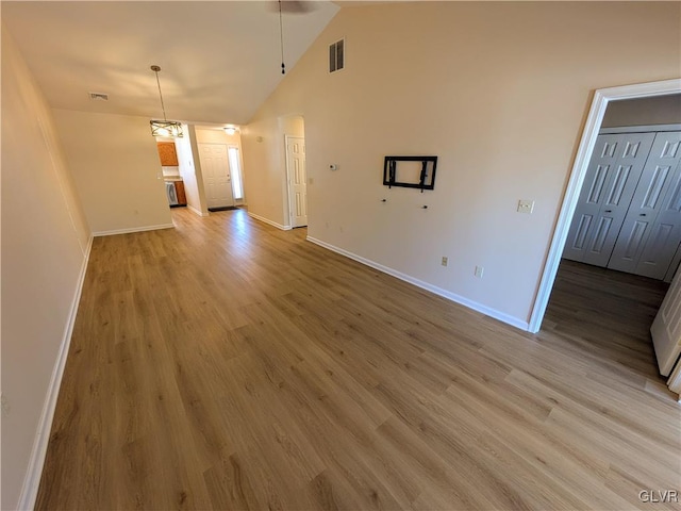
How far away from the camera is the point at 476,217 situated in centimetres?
273

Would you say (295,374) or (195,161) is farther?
(195,161)

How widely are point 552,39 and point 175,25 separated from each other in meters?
4.11

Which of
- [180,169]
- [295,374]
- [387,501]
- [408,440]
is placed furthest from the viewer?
[180,169]

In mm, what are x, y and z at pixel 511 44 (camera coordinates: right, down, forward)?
(1449, -1792, 2215)

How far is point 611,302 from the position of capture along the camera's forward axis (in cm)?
308

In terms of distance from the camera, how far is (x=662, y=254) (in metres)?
3.65

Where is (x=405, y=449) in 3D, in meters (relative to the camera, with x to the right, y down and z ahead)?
(0.37, 1.09, 1.47)

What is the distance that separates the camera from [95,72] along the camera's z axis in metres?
3.92

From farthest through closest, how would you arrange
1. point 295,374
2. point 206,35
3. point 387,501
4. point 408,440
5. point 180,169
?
point 180,169 > point 206,35 > point 295,374 > point 408,440 > point 387,501

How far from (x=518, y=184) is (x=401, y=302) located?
64.3 inches

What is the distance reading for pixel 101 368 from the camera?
2.00m

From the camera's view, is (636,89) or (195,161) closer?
(636,89)

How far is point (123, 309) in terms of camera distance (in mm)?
2799

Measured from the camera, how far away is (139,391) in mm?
1809

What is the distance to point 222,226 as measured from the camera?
6422mm

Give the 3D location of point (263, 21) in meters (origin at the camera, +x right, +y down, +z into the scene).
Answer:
(-1.04, -3.14, 3.51)

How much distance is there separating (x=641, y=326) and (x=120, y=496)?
4.35 meters

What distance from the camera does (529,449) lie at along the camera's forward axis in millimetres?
1486

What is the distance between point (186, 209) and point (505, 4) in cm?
913

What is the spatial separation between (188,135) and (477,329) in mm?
7545

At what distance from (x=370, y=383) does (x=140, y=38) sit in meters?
4.89

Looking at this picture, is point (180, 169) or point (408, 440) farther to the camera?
point (180, 169)
